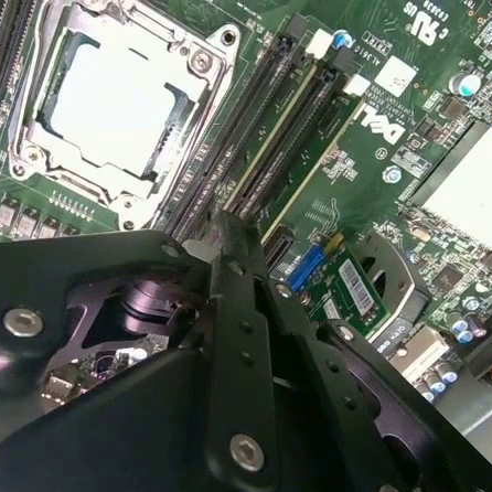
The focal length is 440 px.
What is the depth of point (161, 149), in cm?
19.0
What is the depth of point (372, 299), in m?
0.160
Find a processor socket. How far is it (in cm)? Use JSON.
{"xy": [124, 88], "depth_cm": 17.6}
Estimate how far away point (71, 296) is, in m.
0.090
